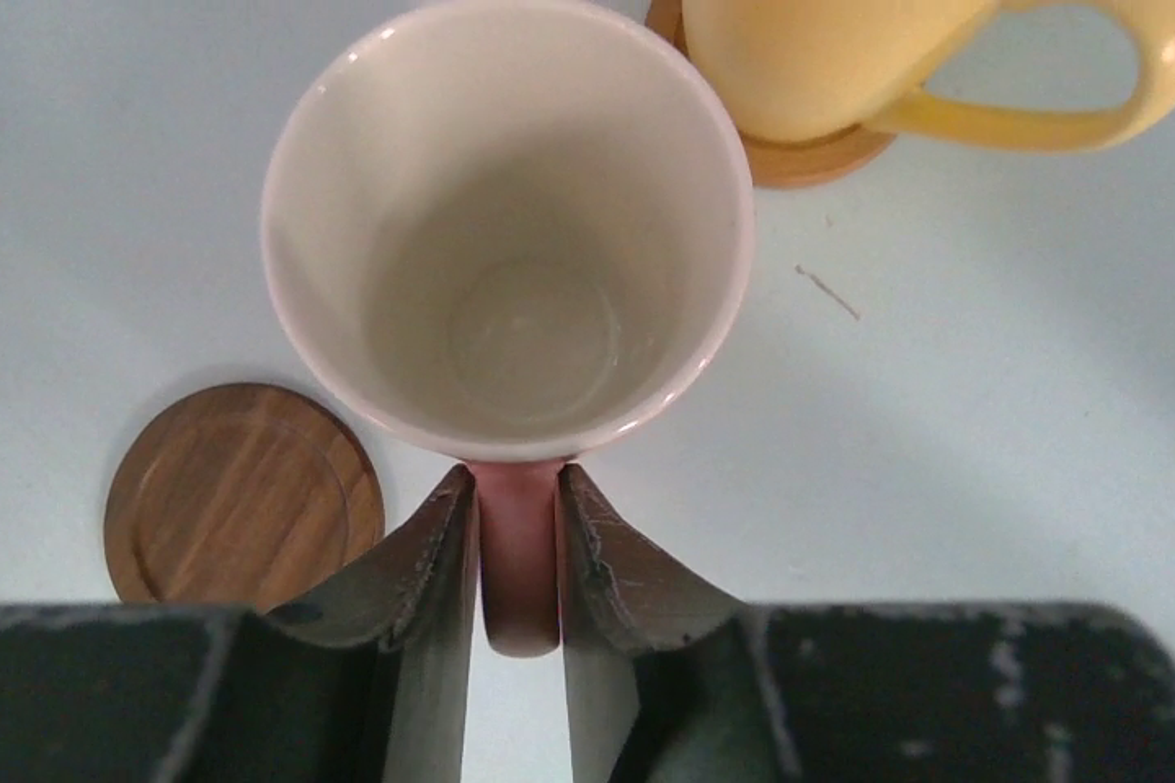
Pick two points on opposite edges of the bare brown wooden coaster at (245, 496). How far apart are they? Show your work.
Real size ≈ 8.8 cm
Edges: (111, 487), (380, 503)
Size in the image = sqrt((380 - 111)^2 + (503 - 487)^2) = 269 px
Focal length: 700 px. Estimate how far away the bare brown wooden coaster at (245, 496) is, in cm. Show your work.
Distance = focal length * real size / size in the image = 700 * 8.8 / 269 = 22.9 cm
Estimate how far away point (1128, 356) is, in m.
0.215
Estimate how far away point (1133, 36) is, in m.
0.127
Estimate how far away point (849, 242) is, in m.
0.222
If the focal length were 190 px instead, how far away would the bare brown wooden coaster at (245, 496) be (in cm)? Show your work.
Distance = focal length * real size / size in the image = 190 * 8.8 / 269 = 6.2 cm
